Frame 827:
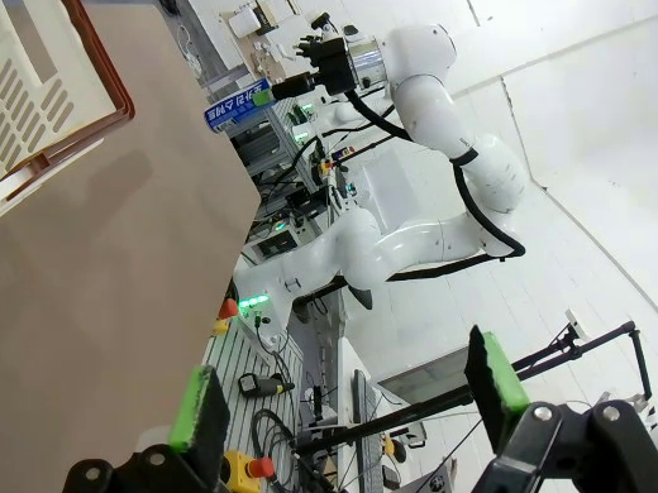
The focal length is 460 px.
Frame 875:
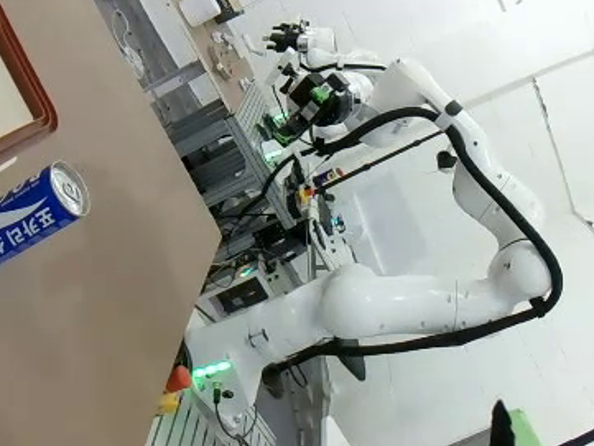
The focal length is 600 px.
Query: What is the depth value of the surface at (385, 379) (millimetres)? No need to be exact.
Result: 4188
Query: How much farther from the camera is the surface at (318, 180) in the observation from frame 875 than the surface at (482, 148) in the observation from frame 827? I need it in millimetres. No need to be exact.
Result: 2659
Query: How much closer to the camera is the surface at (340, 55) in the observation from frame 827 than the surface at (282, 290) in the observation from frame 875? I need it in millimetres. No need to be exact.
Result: 2400
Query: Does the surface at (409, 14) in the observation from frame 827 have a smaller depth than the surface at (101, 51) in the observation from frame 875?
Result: No.
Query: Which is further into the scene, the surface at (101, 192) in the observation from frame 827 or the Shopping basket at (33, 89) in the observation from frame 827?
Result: surface at (101, 192) in the observation from frame 827
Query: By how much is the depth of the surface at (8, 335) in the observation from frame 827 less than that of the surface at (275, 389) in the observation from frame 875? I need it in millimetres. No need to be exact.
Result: 3321
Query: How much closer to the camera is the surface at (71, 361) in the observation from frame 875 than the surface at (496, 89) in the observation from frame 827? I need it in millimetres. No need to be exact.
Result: 3616
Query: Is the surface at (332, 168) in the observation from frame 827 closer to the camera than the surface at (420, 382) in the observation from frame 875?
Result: Yes.
